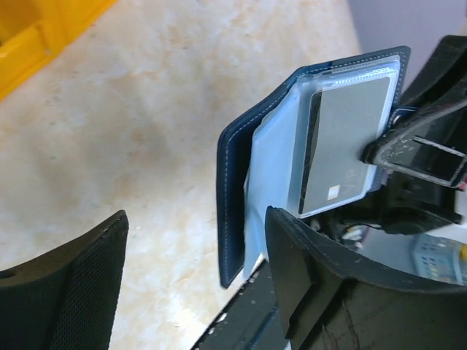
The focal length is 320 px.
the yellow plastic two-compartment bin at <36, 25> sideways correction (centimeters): left by 10.0
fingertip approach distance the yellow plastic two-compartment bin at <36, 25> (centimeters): 10.9
